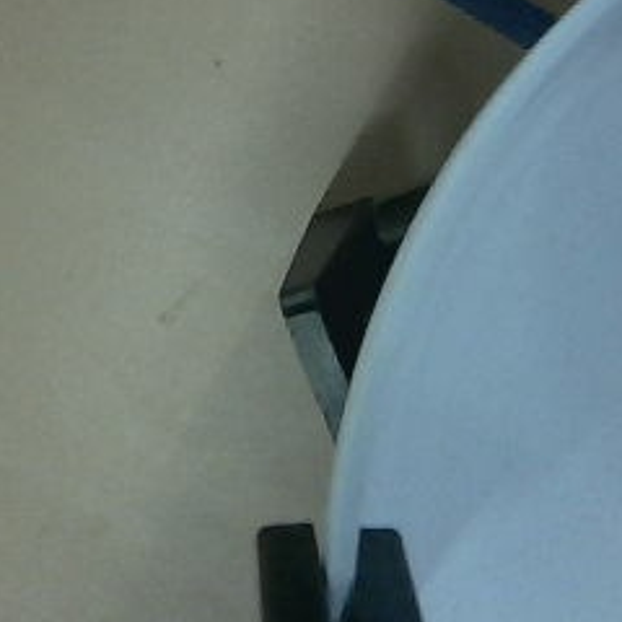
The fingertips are 13.7 cm off the table.
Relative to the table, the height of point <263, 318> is 0.0 cm.
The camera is 28.5 cm above the table.
